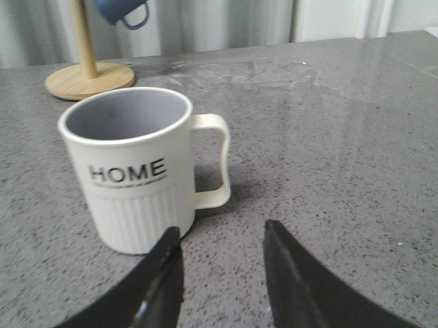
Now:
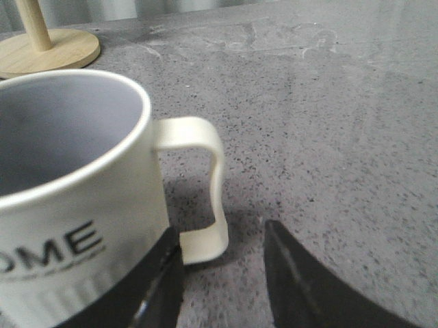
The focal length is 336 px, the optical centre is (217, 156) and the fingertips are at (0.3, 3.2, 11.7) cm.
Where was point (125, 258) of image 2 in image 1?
[174, 187]
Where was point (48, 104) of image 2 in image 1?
[127, 107]
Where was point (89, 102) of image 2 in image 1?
[152, 106]
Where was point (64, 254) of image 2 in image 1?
[148, 174]
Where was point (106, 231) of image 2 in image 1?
[168, 167]
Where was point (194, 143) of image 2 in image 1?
[214, 126]
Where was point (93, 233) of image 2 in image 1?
[162, 165]
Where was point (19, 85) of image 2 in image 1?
[110, 95]
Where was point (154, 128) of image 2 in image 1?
[191, 119]
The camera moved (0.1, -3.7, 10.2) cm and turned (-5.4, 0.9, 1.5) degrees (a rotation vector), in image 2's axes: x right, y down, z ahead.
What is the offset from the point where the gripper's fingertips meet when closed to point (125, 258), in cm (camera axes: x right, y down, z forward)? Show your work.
Same point in image 1: (174, 187)
Lens distortion: small
Without the rotation = (174, 187) rotated by (5.4, -0.9, -1.5) degrees = (169, 156)
Parallax in y = 156 - 258 = -102 px
Pixels from centre = 156 - 156 = 0 px
Depth = (focal length × move down - pixels from centre × move ahead) / parallax = (336 × (-3.7) - 0 × 10.2) / (-102) = (-1243.2 - 0) / (-102) = -1243.2 / (-102) = 12.2 cm
Right of the camera = (x - centre x) × depth / focal length = (125 - 217) × 12.2 / 336 = -3.3 cm
Down from the camera = (y - centre y) × depth / focal length = (258 - 156) × 12.2 / 336 = 3.7 cm
Offset = (right, down, depth) - fingertips = (-3.3, 3.7, 12.2) - (0.3, 3.2, 11.7) = (-3.6, 0.5, 0.5) cm
Would closing now pinch that exact spot? maybe
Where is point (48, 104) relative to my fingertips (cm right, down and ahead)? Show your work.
Same point in image 1: (127, 107)
Lens distortion: small
Without the rotation = (127, 107) rotated by (5.4, -0.9, -1.5) degrees = (118, 76)
Parallax in x = 118 - 48 = 70 px
Pixels from centre = 118 - 217 = -99 px
Depth = (focal length × move right - pixels from centre × move ahead) / parallax = (336 × 0.1 - (-99) × 10.2) / 70 = (33.6 - (-1009.8)) / 70 = 1043.4 / 70 = 14.9 cm
Right of the camera = (x - centre x) × depth / focal length = (48 - 217) × 14.9 / 336 = -7.5 cm
Down from the camera = (y - centre y) × depth / focal length = (104 - 156) × 14.9 / 336 = -2.3 cm
Offset = (right, down, depth) - fingertips = (-7.5, -2.3, 14.9) - (0.3, 3.2, 11.7) = (-7.8, -5.5, 3.2) cm
Would closing now pinch that exact spot? no
